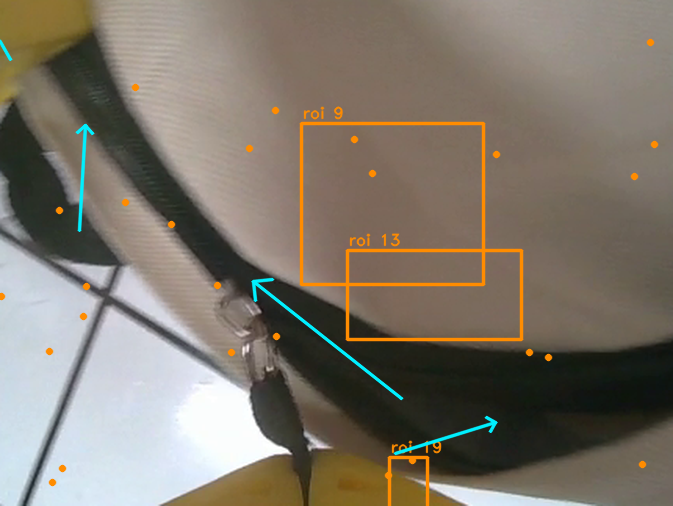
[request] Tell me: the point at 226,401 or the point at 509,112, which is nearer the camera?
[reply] the point at 509,112
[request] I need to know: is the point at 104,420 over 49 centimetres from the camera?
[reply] no
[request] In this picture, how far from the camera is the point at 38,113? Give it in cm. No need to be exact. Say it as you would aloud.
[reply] thirteen centimetres
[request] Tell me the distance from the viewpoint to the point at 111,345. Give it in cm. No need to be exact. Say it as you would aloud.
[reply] twenty-one centimetres
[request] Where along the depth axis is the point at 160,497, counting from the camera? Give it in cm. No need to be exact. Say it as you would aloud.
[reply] twenty-one centimetres
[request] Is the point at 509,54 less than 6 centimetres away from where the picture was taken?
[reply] no
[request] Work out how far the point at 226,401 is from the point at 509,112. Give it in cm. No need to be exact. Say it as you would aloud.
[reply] twelve centimetres
